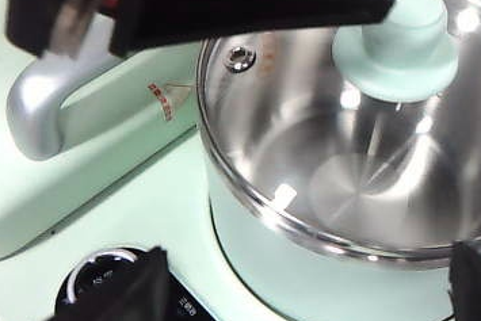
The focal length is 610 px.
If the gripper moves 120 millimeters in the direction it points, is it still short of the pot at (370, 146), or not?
Yes

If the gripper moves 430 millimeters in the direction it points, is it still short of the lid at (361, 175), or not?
No

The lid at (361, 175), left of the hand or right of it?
right

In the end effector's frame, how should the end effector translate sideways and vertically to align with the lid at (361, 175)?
Right: 27 millimeters; down: 70 millimeters

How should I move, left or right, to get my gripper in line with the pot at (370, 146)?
right

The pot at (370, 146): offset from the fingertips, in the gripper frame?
Right: 32 millimeters; down: 55 millimeters; forward: 182 millimeters

